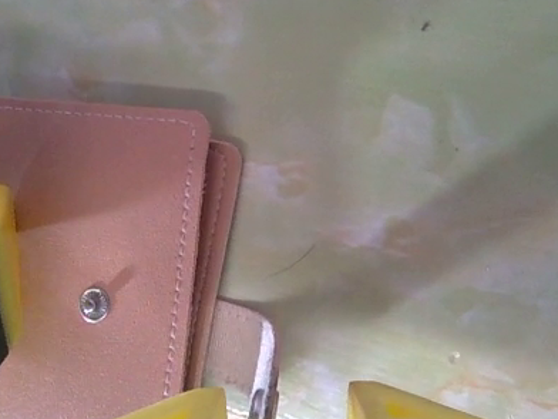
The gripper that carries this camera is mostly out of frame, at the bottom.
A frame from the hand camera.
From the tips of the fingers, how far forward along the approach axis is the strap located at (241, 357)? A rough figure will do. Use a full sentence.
The along-axis distance from the fingertips to the strap located at (241, 357) works out to 5 cm.

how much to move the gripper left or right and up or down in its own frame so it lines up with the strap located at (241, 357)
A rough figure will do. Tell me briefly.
You'd move 1 cm to the left and 3 cm down.

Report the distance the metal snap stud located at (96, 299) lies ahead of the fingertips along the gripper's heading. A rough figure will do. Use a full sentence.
In the pointing direction, the distance still to close between the jaws and the metal snap stud located at (96, 299) is 5 cm.

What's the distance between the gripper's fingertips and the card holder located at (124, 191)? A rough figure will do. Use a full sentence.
The gap between the jaw tips and the card holder located at (124, 191) is about 8 cm.

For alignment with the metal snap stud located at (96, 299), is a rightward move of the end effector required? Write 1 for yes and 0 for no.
0

